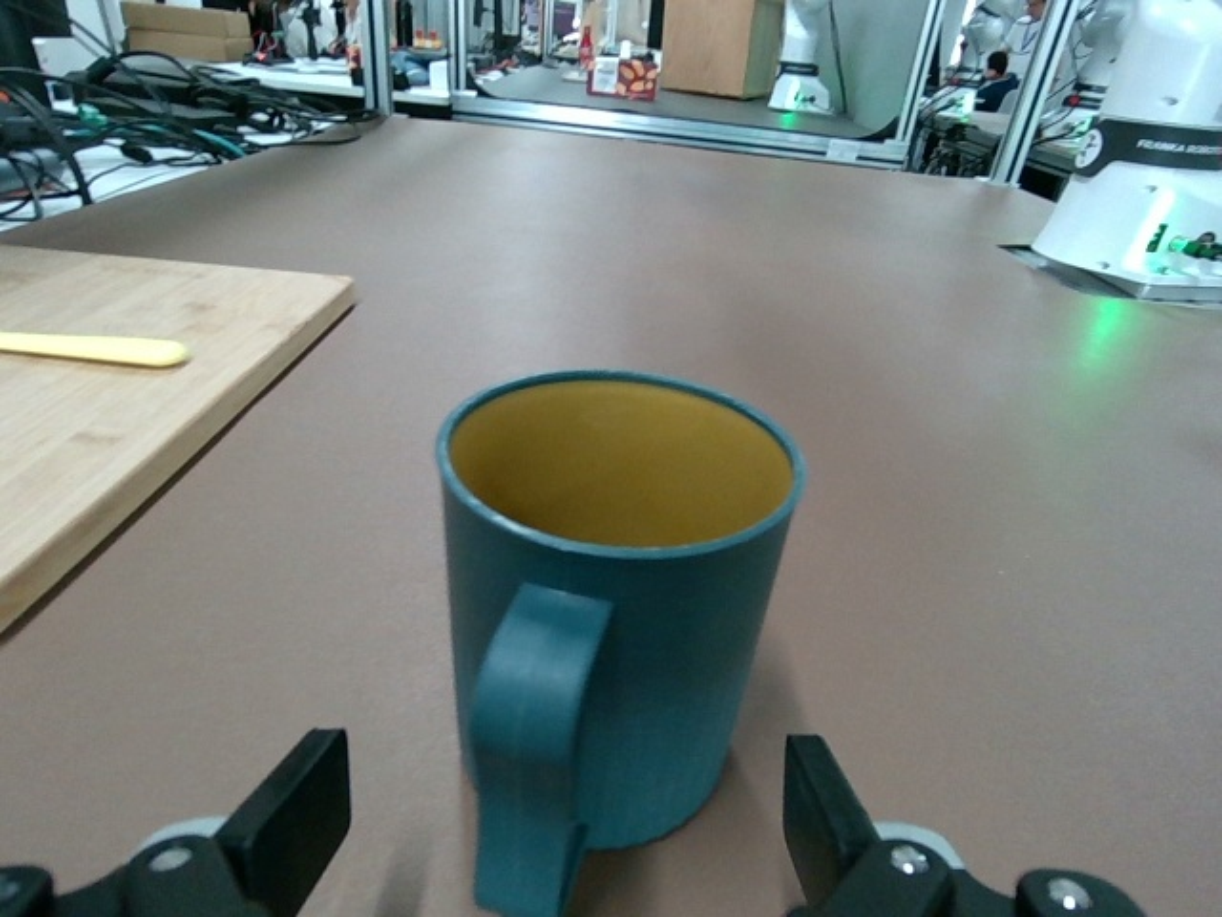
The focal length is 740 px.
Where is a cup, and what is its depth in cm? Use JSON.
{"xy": [621, 505], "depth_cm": 21.7}
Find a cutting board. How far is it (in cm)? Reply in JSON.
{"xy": [96, 434], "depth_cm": 29.5}
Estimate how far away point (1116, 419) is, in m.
0.450
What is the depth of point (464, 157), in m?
1.052
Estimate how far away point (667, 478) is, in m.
0.209
